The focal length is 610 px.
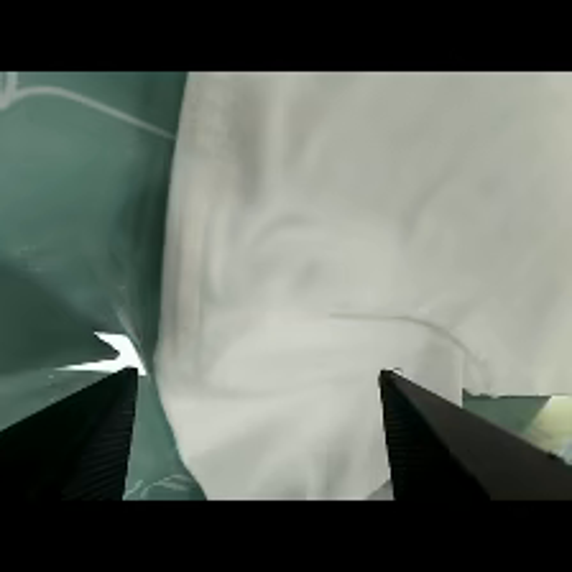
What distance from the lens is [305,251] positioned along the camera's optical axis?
200 millimetres

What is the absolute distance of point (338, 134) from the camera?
180 millimetres

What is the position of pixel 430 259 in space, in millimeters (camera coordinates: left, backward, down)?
(-68, -256, -15)

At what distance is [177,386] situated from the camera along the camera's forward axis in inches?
7.82

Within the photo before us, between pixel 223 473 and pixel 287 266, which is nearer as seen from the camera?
pixel 287 266

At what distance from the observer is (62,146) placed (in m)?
0.132

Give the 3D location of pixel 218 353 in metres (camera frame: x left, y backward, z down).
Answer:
(0.016, -0.203, 0.019)

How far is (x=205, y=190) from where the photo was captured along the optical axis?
16.1 centimetres

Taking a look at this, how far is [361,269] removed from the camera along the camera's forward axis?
228mm

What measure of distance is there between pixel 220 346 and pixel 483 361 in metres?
0.218

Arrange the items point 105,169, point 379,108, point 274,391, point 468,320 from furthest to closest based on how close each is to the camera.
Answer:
point 468,320
point 274,391
point 379,108
point 105,169

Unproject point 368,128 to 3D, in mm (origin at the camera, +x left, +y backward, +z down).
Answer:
(-31, -187, -51)

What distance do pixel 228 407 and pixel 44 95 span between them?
0.131m

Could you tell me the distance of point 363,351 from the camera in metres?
0.263

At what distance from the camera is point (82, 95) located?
12.8 centimetres

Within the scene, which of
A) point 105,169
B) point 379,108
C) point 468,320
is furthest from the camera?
point 468,320

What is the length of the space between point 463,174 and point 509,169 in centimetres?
3.4

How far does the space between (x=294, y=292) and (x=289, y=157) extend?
53mm

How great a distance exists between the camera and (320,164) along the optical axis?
0.597 feet

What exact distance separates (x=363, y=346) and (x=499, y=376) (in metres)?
0.175

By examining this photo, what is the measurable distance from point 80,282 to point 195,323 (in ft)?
0.140

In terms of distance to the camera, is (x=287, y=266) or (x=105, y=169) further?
(x=287, y=266)

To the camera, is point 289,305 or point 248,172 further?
point 289,305
